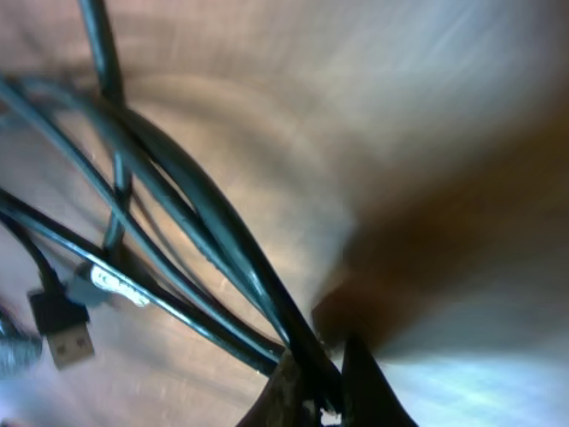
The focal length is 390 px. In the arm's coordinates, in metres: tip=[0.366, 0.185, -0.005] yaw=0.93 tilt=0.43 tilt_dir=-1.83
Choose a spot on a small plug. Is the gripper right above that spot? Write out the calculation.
Small plug: at (60, 316)
Where the gripper would land: (344, 340)
Error right in the image ~ -0.105 m
Error up in the image ~ -0.027 m, after correcting for the viewing angle (in raw pixels, the point is above the landing spot)
Image right, in the arm's axes = (cos(yaw), sin(yaw)) = (cos(0.93), sin(0.93)) = (0.598, 0.802)
Image up, in the arm's axes = (-sin(yaw), cos(yaw)) = (-0.802, 0.598)
Move = error right * image right + error up * image up = -0.105 * (0.598, 0.802) + (-0.027) * (-0.802, 0.598) = (-0.041, -0.100) m
Goal = tip + move = (0.366, 0.185) + (-0.041, -0.100) = (0.325, 0.085) m
Distance to move = sqrt((-0.041)**2 + (-0.100)**2) = 0.108 m
Lined up (within 0.02 m)? 0.108 >= 0.02, so no
